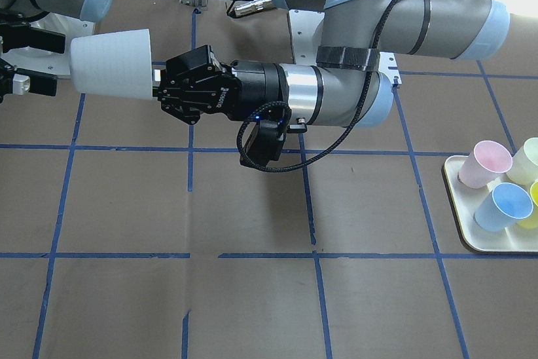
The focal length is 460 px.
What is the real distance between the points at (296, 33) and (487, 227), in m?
0.625
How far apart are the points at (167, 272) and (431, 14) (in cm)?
58.1
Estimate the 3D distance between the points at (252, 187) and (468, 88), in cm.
60.1
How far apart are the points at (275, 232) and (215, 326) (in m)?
0.212
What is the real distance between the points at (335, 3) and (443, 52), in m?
0.151
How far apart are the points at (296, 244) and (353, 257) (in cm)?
10.9
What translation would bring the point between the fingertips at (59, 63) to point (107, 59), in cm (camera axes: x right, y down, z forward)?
5.6, 0.0, -1.5
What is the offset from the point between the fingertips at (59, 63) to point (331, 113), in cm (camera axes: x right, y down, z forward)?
31.2, 4.0, 8.5
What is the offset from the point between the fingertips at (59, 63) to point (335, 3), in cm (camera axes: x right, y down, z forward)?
31.2, -9.0, 6.5
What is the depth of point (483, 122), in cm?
104.3
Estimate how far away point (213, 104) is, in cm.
56.9
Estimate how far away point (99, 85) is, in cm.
49.0
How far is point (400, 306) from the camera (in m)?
0.824
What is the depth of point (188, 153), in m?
0.964
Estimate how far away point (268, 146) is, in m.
0.528
